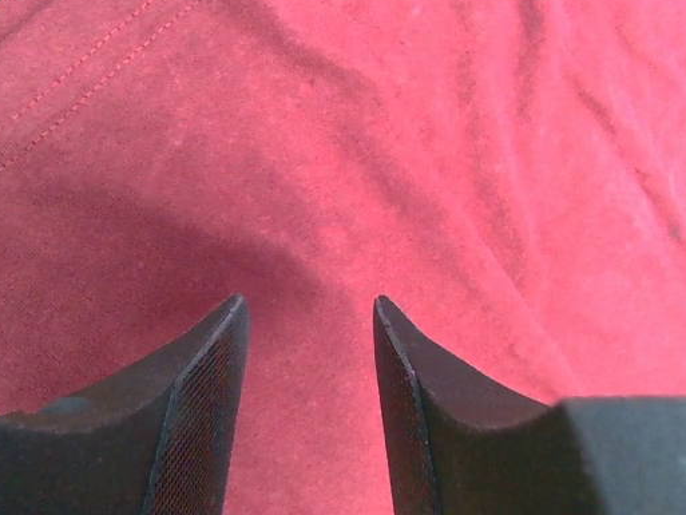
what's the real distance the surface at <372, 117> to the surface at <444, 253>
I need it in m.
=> 0.055 meters
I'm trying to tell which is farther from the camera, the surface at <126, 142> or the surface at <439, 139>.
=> the surface at <439, 139>
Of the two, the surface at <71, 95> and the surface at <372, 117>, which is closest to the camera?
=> the surface at <71, 95>
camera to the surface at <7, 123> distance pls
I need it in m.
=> 0.125 meters
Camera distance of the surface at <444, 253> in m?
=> 0.188 meters
